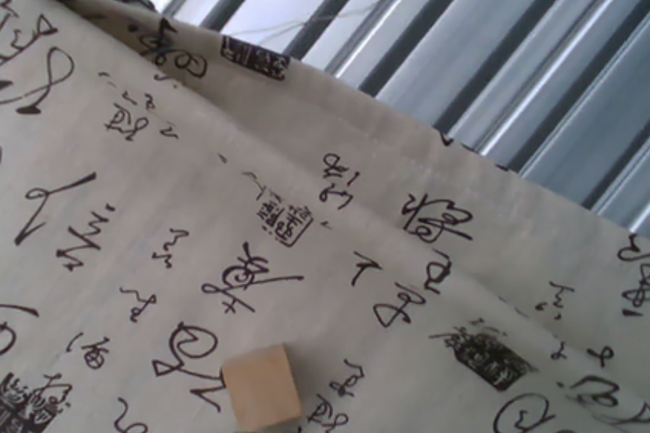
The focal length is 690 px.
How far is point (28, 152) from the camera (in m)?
0.340
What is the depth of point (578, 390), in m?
0.306
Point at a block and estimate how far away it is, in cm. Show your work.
Location: (258, 380)
Opposite edges: (250, 352), (273, 424)
Apparent span = sqrt((273 - 250)**2 + (424 - 352)**2) = 76 px
True span ~ 3.3 cm
Depth = focal length * true span / apparent span = 690 * 3.3 / 76 = 30.0 cm
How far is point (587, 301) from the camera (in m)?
0.336
